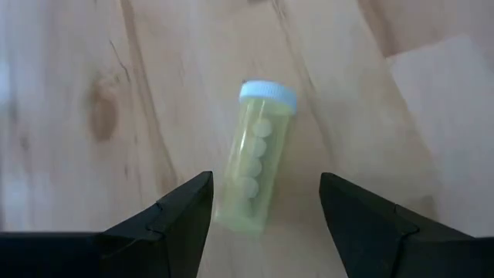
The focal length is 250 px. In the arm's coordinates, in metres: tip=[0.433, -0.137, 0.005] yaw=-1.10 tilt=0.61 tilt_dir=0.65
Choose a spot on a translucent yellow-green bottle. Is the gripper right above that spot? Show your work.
Translucent yellow-green bottle: at (255, 166)
Where the gripper would land: (272, 186)
Gap right in the picture ≈ -0.008 m
Gap up in the picture ≈ 0.010 m
Picture right, in the arm's axes = (cos(yaw), sin(yaw)) = (cos(-1.10), sin(-1.10)) = (0.454, -0.891)
Picture up, in the arm's axes = (-sin(yaw), cos(yaw)) = (0.891, 0.454)
Move = gap right × picture right + gap up × picture up = -0.008 × (0.454, -0.891) + 0.010 × (0.891, 0.454) = (0.005, 0.012) m
Target = tip + move = (0.433, -0.137) + (0.005, 0.012) = (0.438, -0.125) m
Length of the move = √(0.005² + 0.012²) = 0.013 m
Lined up (within 0.02 m)? 0.013 < 0.02, so yes
